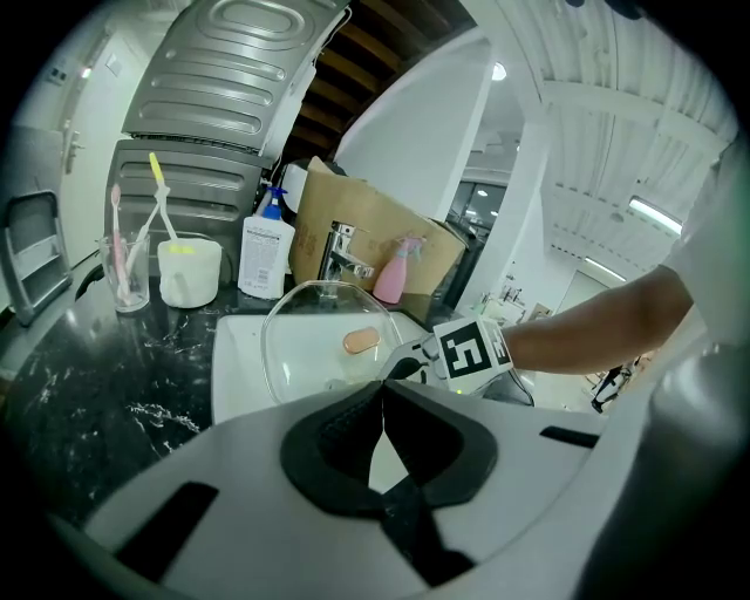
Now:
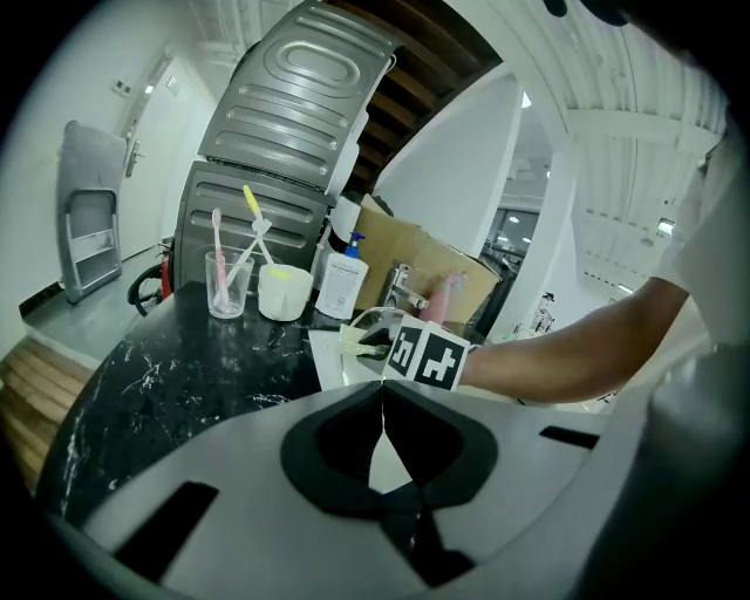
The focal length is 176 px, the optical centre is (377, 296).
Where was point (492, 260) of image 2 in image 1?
[458, 228]
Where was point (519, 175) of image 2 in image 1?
[489, 148]
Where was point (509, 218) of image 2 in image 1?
[477, 192]
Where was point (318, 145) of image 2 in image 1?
[251, 103]
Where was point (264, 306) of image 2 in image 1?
[164, 291]
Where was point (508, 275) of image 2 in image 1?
[475, 245]
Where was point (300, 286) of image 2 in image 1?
[204, 261]
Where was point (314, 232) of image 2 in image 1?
[248, 201]
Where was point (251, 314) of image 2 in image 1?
[158, 303]
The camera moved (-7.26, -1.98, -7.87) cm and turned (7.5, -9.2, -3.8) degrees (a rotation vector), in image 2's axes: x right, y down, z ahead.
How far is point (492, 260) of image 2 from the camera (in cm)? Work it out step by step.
Same point in image 1: (458, 228)
Lens distortion: too large to triangulate
Estimated depth ≈ 121.8 cm
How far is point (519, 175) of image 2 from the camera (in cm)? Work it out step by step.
Same point in image 1: (489, 148)
Lens distortion: too large to triangulate
Estimated depth ≈ 376.2 cm
